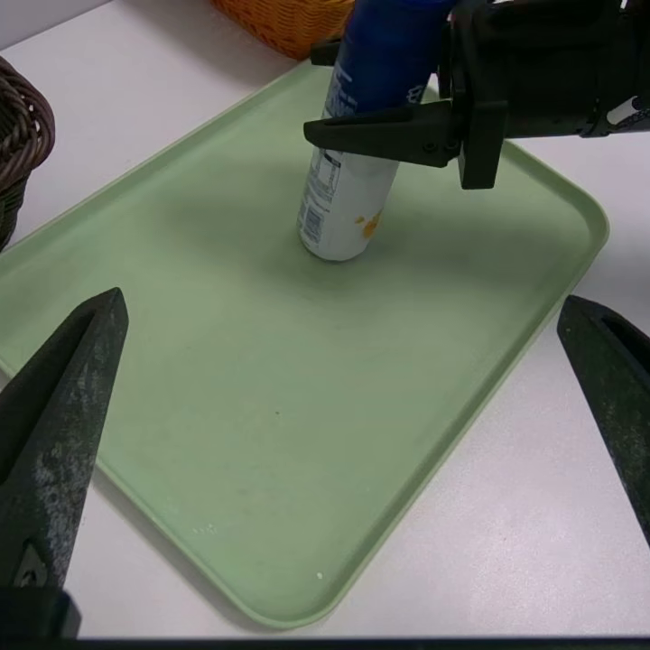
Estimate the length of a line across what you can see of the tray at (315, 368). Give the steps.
Physical span ~ 27.2 cm
Edge pixels: (163, 151), (454, 442)
Apparent span = sqrt((454 - 163)**2 + (442 - 151)**2) = 412 px
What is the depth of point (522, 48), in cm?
26.3
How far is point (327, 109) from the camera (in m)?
0.303
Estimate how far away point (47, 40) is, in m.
0.457
